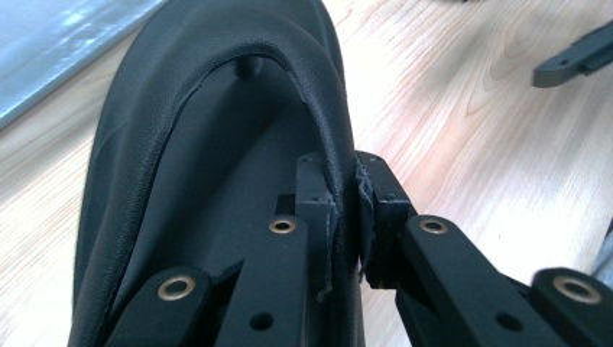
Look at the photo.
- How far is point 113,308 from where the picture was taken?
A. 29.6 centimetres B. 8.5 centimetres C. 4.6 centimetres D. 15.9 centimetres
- B.
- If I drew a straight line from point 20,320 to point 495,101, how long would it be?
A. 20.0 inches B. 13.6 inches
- B.
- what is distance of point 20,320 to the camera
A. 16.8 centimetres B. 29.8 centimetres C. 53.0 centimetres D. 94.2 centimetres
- A.
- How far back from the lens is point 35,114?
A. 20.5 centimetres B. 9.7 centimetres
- A.
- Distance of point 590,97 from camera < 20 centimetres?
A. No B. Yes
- A.
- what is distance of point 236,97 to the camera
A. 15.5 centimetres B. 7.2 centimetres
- A.
